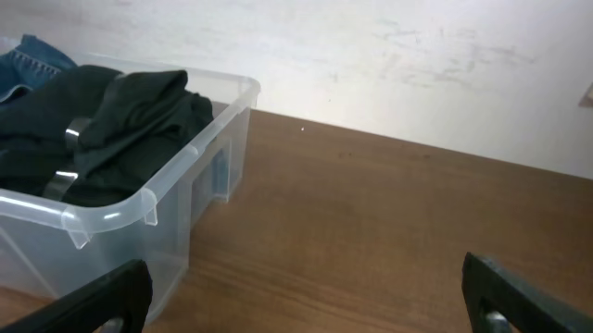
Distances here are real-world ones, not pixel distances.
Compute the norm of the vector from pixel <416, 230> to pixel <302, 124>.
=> 32.4 centimeters
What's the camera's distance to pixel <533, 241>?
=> 38.4 centimeters
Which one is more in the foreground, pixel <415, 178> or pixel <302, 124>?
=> Pixel <415, 178>
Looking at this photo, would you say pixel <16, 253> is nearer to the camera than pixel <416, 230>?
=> Yes
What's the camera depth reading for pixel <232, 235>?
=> 33.5 centimeters
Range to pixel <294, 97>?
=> 62.5 centimeters
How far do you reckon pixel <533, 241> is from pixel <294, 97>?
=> 45.9 centimeters
